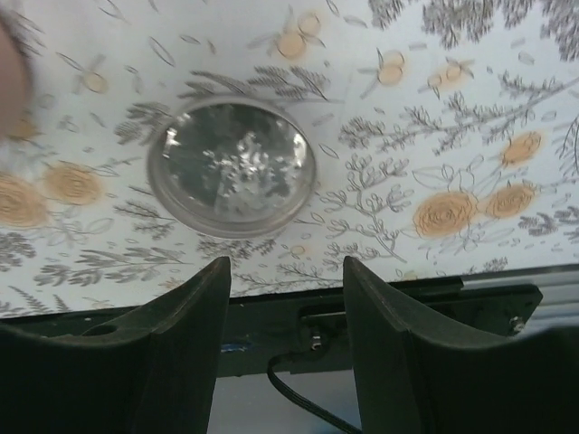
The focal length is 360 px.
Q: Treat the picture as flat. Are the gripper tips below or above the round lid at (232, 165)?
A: below
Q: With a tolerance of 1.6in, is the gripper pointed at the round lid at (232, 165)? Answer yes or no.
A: yes
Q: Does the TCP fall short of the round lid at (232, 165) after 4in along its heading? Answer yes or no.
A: no
